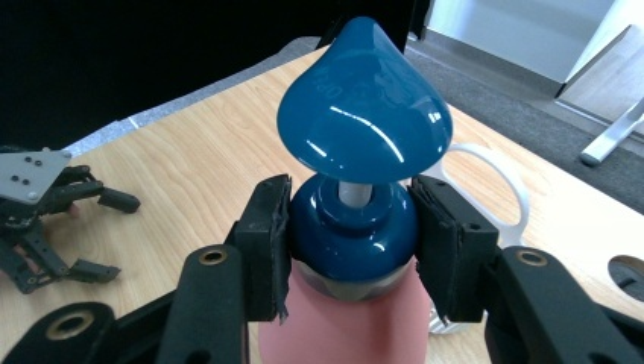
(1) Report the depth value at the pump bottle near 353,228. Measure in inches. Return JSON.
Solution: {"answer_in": 3.0}
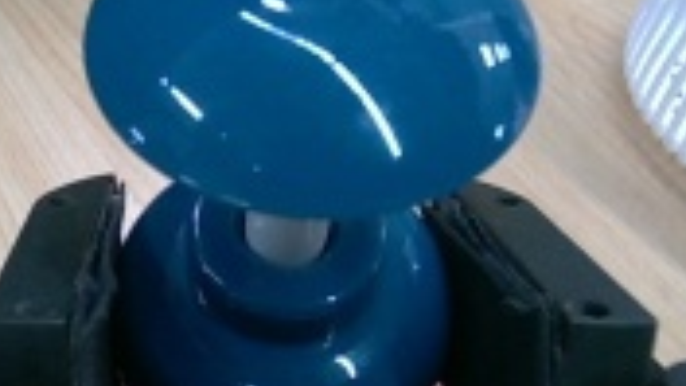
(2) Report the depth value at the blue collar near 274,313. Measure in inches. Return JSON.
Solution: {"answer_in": 2.9}
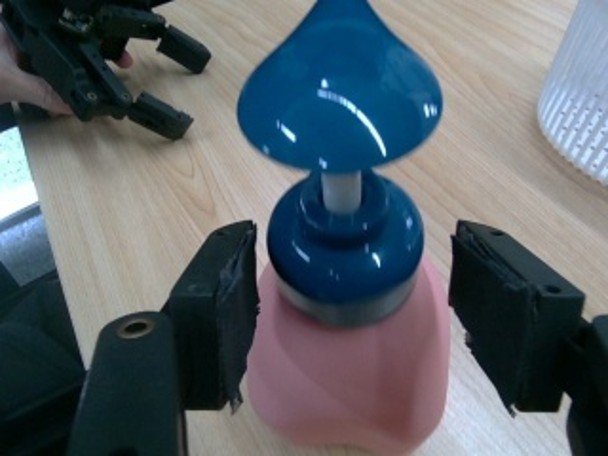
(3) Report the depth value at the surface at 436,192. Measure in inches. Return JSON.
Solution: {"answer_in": 10.2}
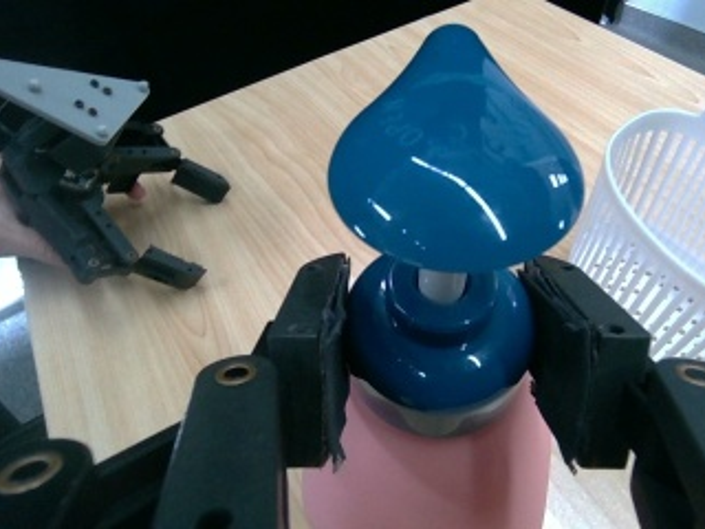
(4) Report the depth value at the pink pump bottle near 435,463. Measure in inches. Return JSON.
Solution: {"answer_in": 3.4}
